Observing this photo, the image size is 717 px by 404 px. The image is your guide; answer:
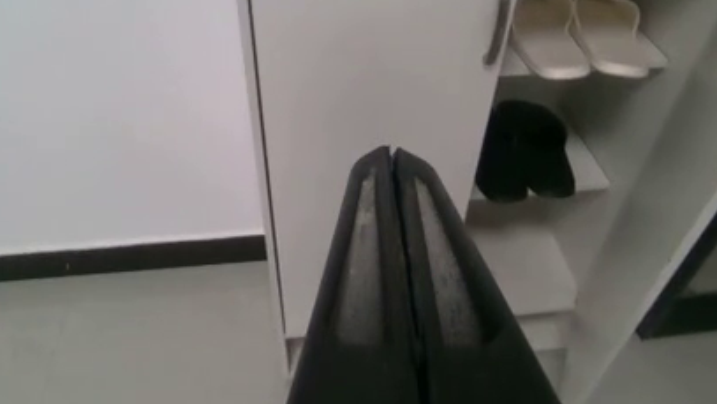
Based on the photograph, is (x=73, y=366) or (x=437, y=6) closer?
(x=437, y=6)

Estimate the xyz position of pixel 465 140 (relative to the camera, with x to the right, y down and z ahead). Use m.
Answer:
(0.130, -0.075, 0.707)

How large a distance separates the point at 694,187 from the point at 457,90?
35.3cm

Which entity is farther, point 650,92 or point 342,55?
point 650,92

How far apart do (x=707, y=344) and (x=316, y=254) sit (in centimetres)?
90.9

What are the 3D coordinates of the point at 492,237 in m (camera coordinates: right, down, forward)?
(0.260, 0.068, 1.135)

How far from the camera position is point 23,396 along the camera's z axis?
1.040 m

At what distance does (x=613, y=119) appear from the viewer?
90.2 cm

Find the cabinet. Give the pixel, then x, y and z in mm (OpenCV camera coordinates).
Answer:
(383, 27), at (24, -173, 570)

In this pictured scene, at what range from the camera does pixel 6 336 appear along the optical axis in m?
1.110

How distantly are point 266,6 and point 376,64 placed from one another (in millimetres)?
131

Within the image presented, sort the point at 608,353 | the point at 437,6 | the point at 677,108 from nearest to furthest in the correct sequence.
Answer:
the point at 437,6 → the point at 677,108 → the point at 608,353

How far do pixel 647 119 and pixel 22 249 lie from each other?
114.3 cm

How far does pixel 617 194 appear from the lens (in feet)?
2.970

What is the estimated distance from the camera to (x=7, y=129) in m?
0.938

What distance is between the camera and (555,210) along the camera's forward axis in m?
1.124

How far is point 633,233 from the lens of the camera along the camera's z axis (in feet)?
2.898

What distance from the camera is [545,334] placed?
3.803ft
